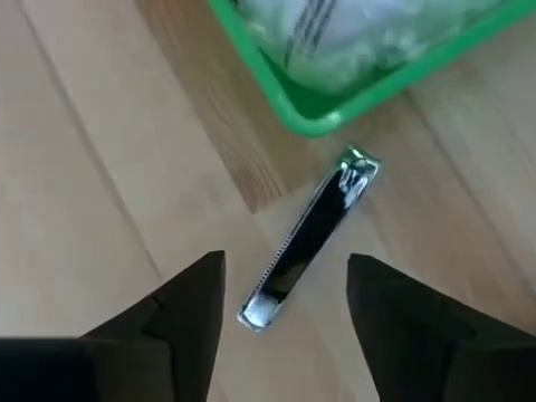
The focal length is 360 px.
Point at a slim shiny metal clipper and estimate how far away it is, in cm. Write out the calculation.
Position in the image: (307, 241)
Edges: (243, 324), (367, 153)
Size in pixels = sqrt((367 - 243)**2 + (324 - 153)**2) = 211 px
Physical size ~ 8.2 cm
Distance from the camera = focal length * physical size / size in pixels = 360 * 8.2 / 211 = 14.0 cm
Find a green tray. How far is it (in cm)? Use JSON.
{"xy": [342, 106], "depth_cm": 8.5}
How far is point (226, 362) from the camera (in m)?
0.141
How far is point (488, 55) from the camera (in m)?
0.141
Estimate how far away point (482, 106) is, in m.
0.140
